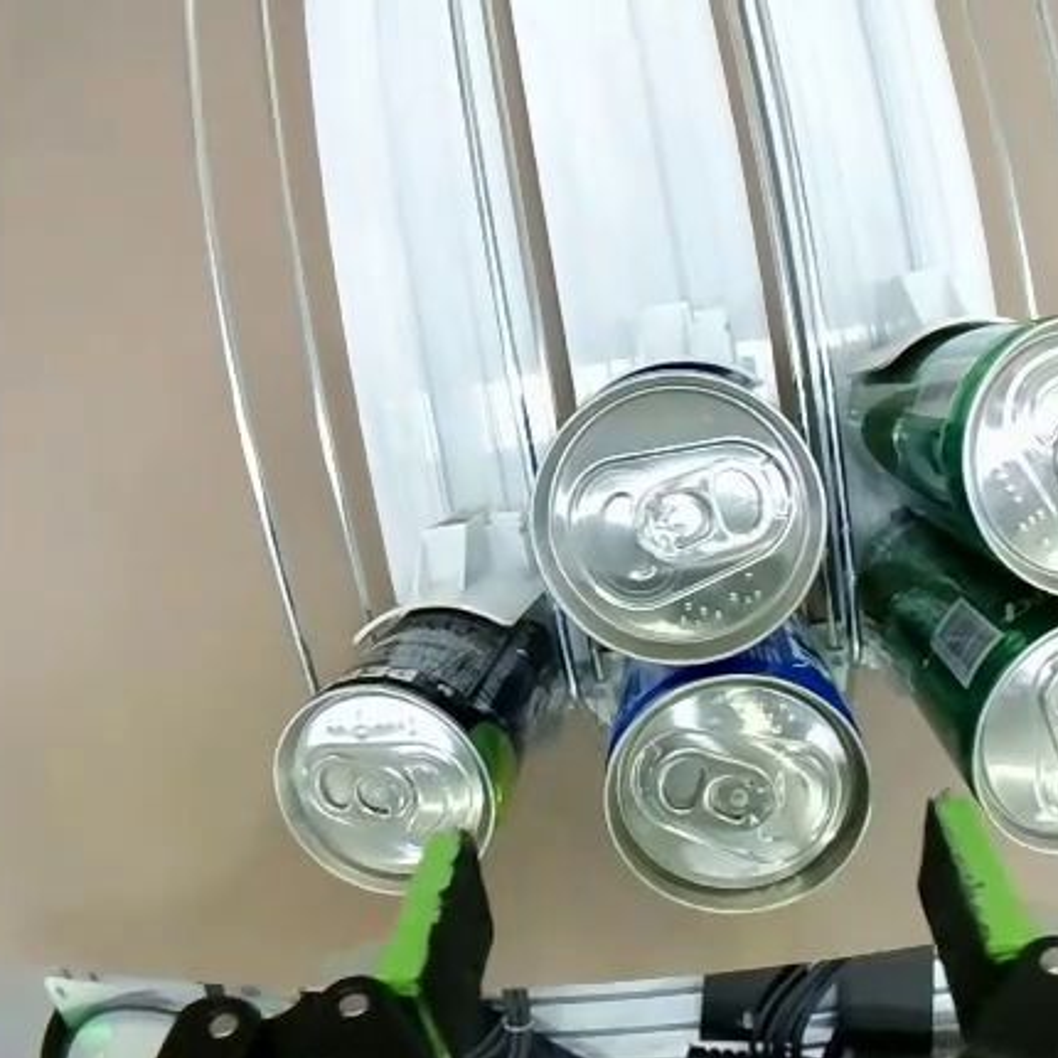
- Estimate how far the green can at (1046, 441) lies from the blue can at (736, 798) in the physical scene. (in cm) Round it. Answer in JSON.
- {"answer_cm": 9}
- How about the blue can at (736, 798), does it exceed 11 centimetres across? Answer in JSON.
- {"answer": false}
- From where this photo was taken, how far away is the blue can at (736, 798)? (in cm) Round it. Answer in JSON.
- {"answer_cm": 16}
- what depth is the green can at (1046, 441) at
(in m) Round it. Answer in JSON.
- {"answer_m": 0.14}
